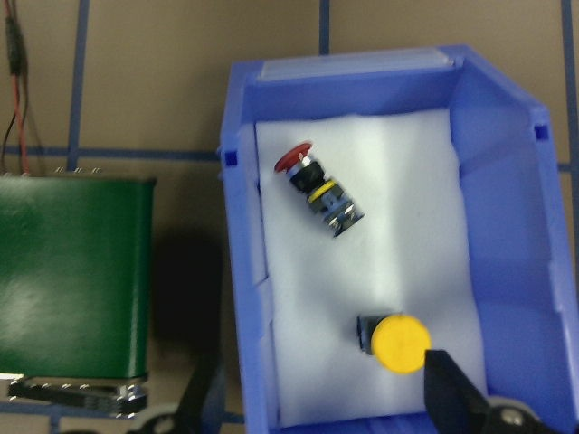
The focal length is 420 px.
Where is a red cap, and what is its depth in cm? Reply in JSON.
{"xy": [292, 157], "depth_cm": 36.1}
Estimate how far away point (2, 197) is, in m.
0.341
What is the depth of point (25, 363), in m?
0.331
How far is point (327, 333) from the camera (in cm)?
37.2
